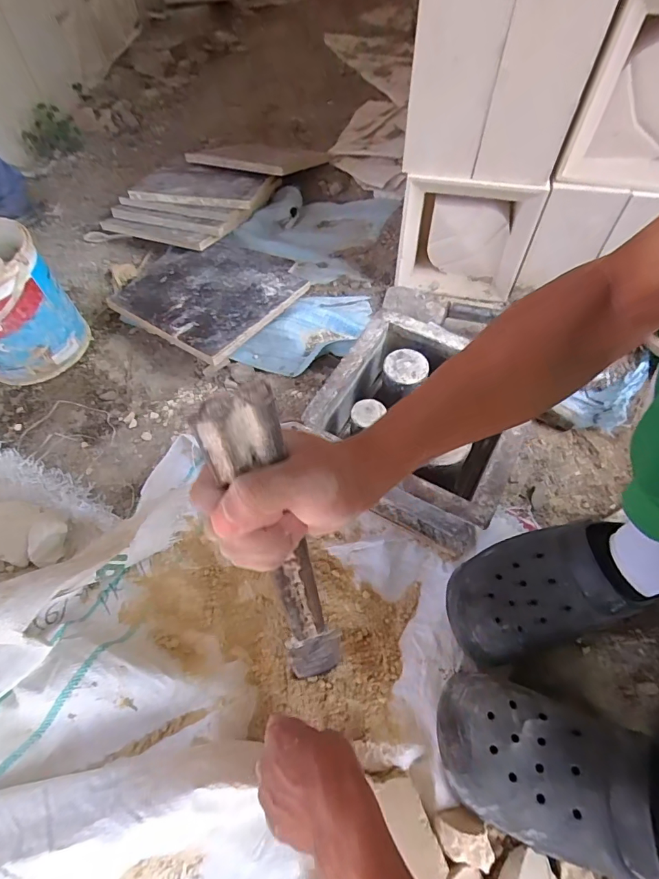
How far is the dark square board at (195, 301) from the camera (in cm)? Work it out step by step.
Opposite edges: (107, 300), (309, 284)
Real span ~ 36.5 cm
Span in the image = sqrt((309 - 107)**2 + (300 - 284)**2) = 203 px
Focal length ~ 430 px
Depth = focal length * real span / span in the image = 430 * 36.5 / 203 = 77.3 cm
